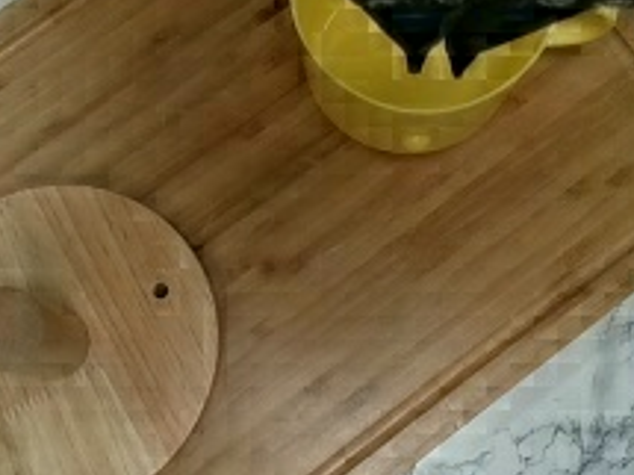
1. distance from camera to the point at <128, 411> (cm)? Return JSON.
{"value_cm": 38.6}
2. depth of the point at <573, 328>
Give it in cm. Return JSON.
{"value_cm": 41.9}
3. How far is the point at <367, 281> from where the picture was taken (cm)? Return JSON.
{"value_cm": 42.3}
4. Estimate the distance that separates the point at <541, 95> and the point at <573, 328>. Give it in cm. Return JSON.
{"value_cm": 11.1}
